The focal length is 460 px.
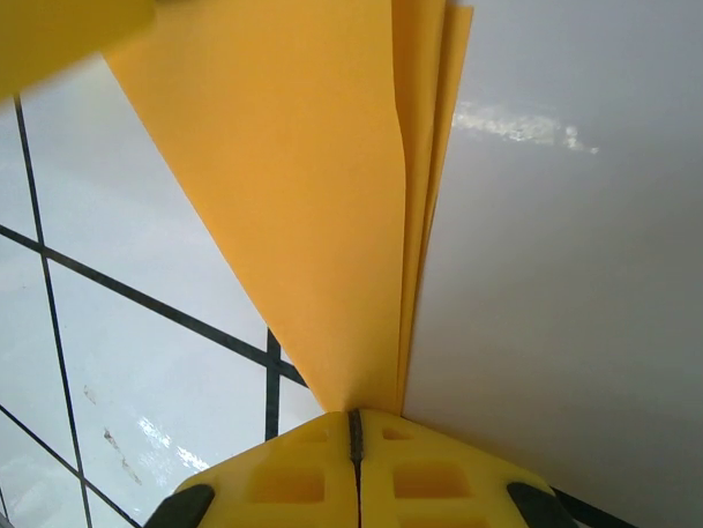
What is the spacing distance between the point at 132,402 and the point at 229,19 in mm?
118

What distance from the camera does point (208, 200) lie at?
97 millimetres

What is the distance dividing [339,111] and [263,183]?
0.02 m

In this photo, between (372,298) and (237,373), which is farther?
(237,373)

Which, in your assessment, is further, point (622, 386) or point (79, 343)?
point (79, 343)

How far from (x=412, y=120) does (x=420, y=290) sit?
27 millimetres

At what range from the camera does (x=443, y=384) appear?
0.08m

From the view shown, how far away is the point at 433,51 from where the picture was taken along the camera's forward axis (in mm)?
63

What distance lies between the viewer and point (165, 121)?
9.7 centimetres

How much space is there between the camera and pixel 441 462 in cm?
7.0

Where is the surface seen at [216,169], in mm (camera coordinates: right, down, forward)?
(-27, -19, 92)

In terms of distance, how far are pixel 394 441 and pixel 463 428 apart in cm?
1.3

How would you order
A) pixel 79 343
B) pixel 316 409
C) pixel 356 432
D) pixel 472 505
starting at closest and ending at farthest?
pixel 472 505
pixel 356 432
pixel 316 409
pixel 79 343

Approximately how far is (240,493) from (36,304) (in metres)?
0.14

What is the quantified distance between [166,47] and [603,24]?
0.251 feet

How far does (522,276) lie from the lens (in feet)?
0.22

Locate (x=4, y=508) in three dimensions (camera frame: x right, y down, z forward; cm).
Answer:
(-20.6, 14.5, 26.6)

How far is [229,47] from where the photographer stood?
0.08 meters

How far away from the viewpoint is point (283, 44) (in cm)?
7.5

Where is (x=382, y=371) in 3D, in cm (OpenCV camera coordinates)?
(0.6, 2.0, 8.3)

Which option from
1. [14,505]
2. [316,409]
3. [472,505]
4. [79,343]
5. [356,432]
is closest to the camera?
[472,505]

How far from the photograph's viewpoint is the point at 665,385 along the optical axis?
6.1 cm

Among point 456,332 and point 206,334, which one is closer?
point 456,332
